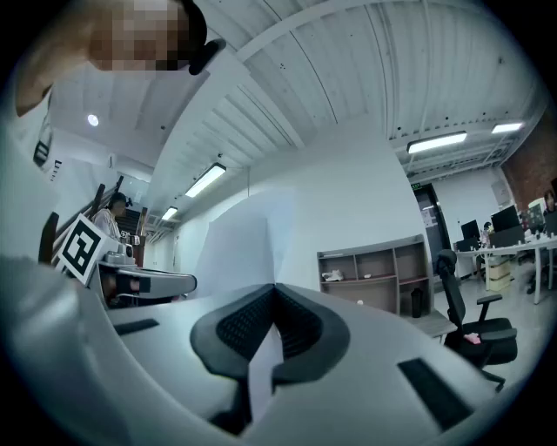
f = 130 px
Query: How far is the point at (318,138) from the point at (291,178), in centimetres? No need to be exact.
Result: About 68 centimetres.
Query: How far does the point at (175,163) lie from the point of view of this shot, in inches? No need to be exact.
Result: About 75 inches.
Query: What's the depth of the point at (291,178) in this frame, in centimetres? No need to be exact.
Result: About 167 centimetres.
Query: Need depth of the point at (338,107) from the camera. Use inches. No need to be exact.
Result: About 49 inches.
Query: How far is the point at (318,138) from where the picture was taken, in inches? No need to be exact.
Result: About 61 inches.
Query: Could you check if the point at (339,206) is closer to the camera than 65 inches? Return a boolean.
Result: True
